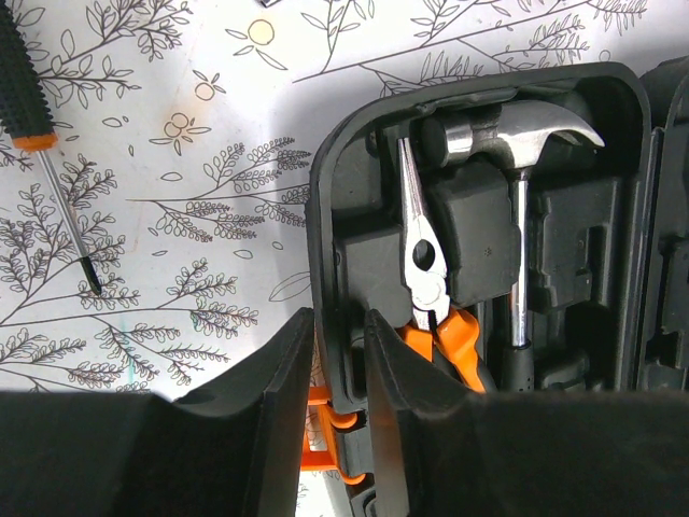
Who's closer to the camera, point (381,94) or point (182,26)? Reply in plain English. Looking at point (381,94) and point (182,26), the camera sits closer to point (182,26).
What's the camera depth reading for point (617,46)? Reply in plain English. The camera is separated from point (617,46) by 0.189 m.
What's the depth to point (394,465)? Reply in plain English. Seen from the camera, point (394,465) lies at a depth of 0.063 m.
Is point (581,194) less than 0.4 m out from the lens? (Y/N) Y
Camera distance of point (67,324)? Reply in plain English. From the viewpoint of this photo, point (67,324) is 0.143 m away.
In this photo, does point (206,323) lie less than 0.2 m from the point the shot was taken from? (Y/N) Y
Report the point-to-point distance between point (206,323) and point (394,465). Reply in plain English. Straight-line distance, point (206,323) to point (394,465): 0.115 m.
